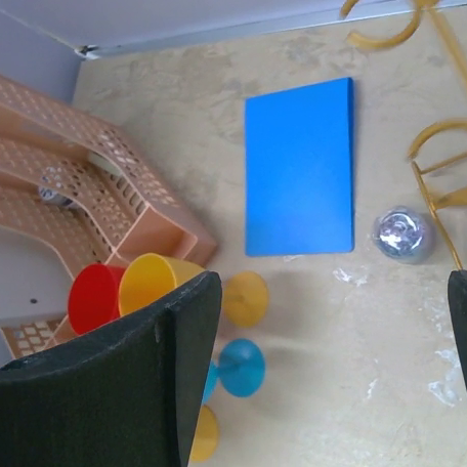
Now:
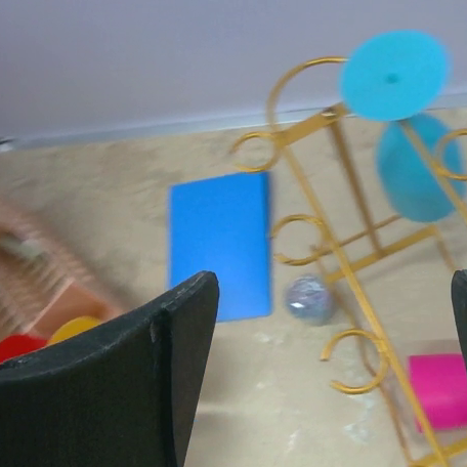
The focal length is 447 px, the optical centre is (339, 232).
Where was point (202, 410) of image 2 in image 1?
[278, 344]
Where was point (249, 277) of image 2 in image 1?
[329, 206]
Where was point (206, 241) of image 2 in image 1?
[284, 163]
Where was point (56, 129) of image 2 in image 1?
[133, 34]
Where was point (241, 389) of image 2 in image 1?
[318, 328]
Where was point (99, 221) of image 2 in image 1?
[178, 137]
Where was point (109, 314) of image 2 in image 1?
[188, 239]
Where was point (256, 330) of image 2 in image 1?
[336, 267]
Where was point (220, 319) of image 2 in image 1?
[298, 251]
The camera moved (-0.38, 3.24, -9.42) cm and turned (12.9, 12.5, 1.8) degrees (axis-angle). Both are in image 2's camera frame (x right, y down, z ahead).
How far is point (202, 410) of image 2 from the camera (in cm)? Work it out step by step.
Same point in image 1: (278, 344)
Lens distortion: small
With the camera's turn undone = (278, 344) rotated by (-12.9, -12.5, -1.8) degrees = (169, 474)
Disparity in y = 474 - 410 = 64 px
Pixels from centre = 474 - 232 = 242 px
Depth = (focal length * move down - pixels from centre * move ahead) / disparity = (447 * 3.24 - 242 * (-9.42)) / 64 = (1448.28 - (-2279.64)) / 64 = 3727.92 / 64 = 58.2 cm
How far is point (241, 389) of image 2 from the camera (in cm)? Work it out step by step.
Same point in image 1: (318, 328)
Lens distortion: small
With the camera's turn undone = (318, 328) rotated by (-12.9, -12.5, -1.8) degrees = (217, 449)
Disparity in y = 449 - 389 = 60 px
Pixels from centre = 449 - 232 = 217 px
Depth = (focal length * move down - pixels from centre * move ahead) / disparity = (447 * 3.24 - 217 * (-9.42)) / 60 = (1448.28 - (-2044.14)) / 60 = 3492.42 / 60 = 58.2 cm
